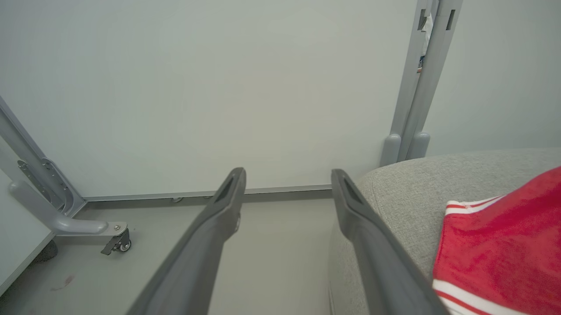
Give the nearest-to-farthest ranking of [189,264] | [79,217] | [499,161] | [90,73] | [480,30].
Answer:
[189,264] → [499,161] → [480,30] → [90,73] → [79,217]

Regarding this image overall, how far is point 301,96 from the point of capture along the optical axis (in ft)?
1.598

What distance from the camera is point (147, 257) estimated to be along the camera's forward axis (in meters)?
0.577

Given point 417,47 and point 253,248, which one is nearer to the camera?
point 417,47

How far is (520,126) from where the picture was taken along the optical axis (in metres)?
0.513

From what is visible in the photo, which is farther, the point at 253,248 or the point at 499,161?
the point at 253,248

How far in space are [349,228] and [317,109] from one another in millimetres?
447

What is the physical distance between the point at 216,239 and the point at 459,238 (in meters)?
0.195

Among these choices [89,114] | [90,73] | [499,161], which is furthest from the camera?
[89,114]

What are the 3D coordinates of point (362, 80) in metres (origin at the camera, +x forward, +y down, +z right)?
(0.466, -0.166, 0.179)

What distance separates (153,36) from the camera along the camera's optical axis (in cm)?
41.7

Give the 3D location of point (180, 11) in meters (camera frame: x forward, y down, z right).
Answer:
(0.393, -0.272, -0.187)

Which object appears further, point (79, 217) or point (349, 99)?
point (79, 217)

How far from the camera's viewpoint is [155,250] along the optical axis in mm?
590

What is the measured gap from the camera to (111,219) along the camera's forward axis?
2.289ft

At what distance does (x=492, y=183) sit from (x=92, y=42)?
0.690 m

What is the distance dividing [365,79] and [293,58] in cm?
16.4

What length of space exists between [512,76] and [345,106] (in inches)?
14.57

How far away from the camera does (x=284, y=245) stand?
0.571 m

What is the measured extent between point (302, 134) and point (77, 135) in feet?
1.940

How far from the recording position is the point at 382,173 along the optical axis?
0.946 ft

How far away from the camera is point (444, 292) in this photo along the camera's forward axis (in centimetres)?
14.6

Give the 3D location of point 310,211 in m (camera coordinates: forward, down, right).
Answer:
(0.652, 0.170, 0.094)
